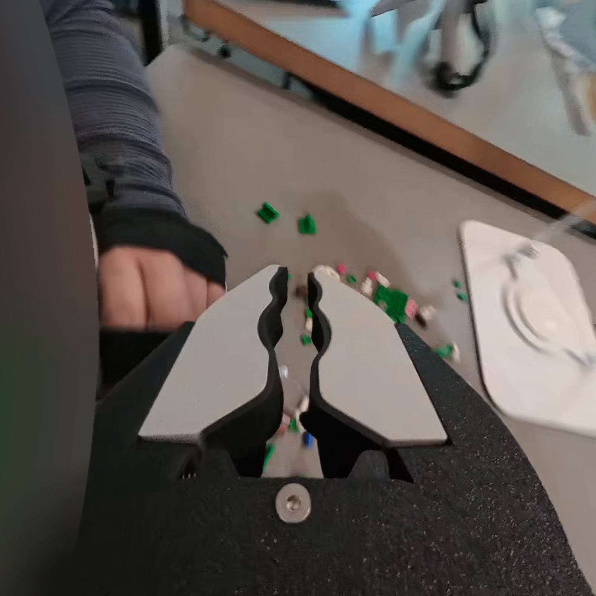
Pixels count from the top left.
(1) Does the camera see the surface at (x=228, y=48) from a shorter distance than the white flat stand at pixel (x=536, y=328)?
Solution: no
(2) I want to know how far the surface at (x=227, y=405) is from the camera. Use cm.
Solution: 6.9 centimetres
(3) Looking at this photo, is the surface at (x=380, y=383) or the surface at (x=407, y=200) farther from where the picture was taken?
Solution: the surface at (x=407, y=200)
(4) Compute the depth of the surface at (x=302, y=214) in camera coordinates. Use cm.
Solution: 31.0 centimetres
